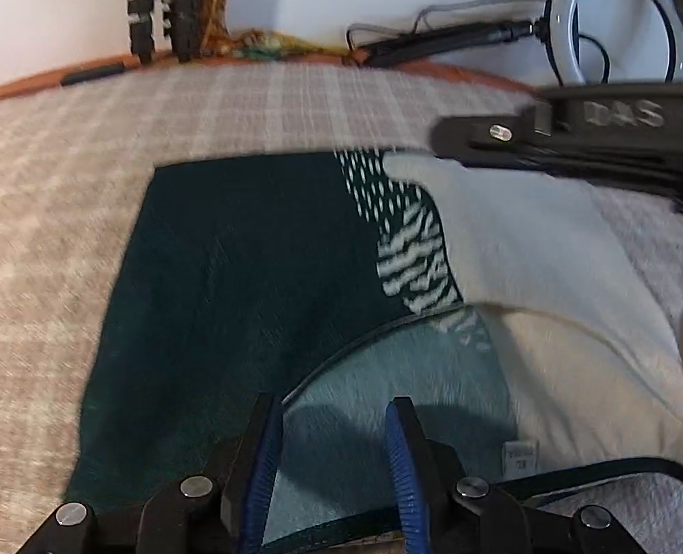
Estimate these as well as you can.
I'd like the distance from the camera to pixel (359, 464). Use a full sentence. From the lens, pixel (359, 464) is about 12.3 centimetres away.
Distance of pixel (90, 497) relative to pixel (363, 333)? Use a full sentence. The distance from pixel (363, 333) to pixel (90, 497) is 11.6 centimetres.
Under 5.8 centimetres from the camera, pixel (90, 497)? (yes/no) No.
